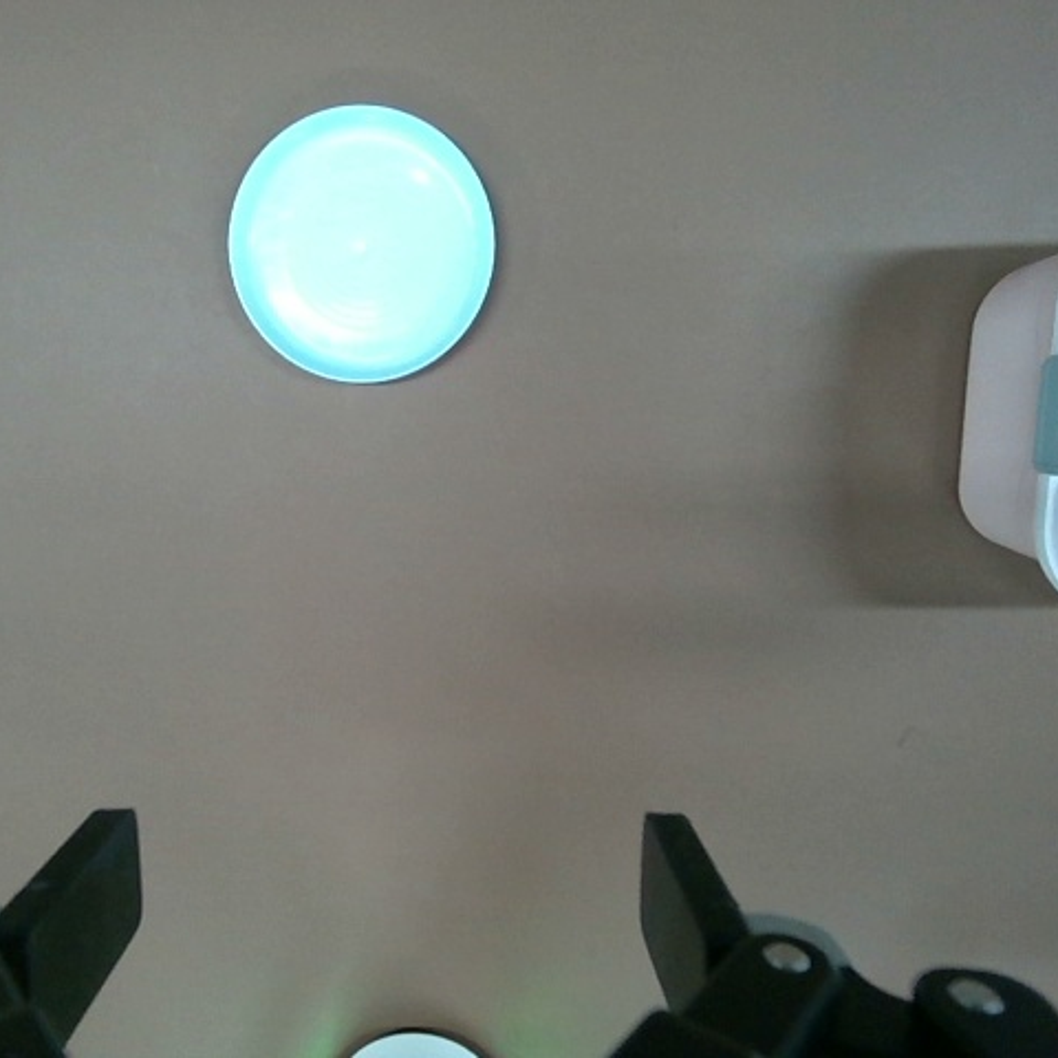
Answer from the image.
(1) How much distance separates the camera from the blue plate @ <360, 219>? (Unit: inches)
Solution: Approximately 23.6 in.
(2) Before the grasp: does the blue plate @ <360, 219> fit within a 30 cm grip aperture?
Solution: yes
